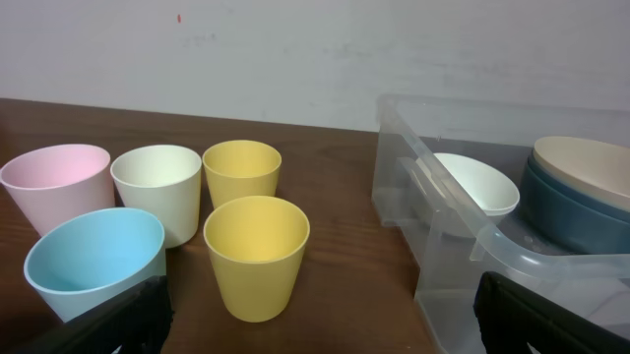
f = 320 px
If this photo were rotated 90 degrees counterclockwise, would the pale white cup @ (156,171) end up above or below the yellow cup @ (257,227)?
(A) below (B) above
A
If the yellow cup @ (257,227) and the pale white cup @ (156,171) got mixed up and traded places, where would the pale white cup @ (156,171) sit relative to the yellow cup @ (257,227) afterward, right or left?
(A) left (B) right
B
